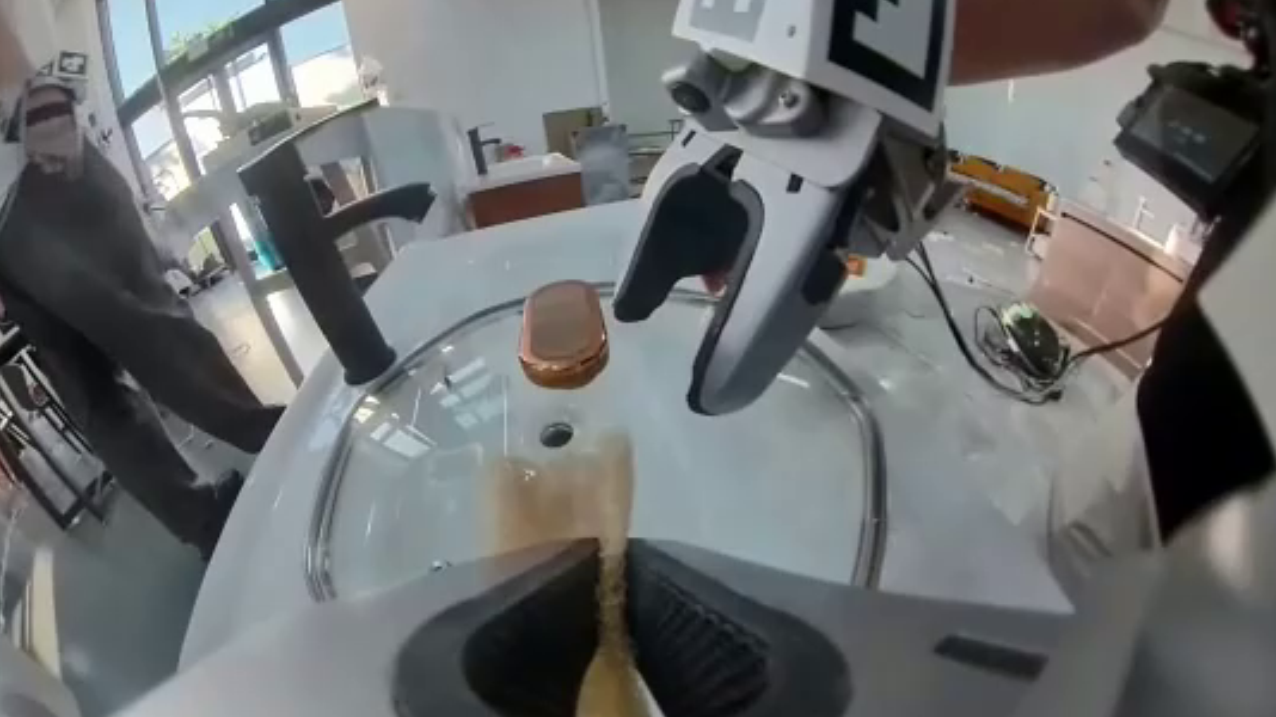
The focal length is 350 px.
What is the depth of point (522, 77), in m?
2.956
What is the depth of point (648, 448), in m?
0.188
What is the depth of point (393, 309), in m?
0.354
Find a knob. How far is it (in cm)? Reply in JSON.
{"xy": [562, 338], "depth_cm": 13.9}
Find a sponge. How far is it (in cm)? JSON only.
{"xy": [565, 510], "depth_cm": 11.2}
